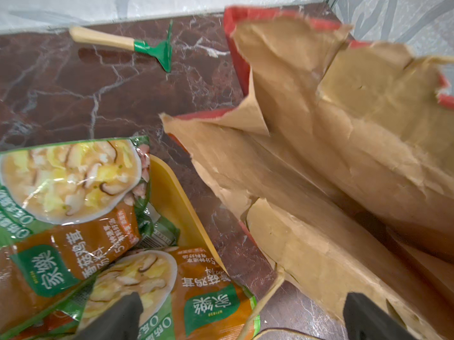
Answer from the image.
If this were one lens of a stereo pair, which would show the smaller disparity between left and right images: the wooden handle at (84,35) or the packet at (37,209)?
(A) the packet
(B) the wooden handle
(B) the wooden handle
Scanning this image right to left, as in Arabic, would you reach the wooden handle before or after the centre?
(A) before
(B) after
(B) after
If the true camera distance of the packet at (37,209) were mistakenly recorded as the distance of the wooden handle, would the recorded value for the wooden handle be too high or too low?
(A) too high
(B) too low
(B) too low
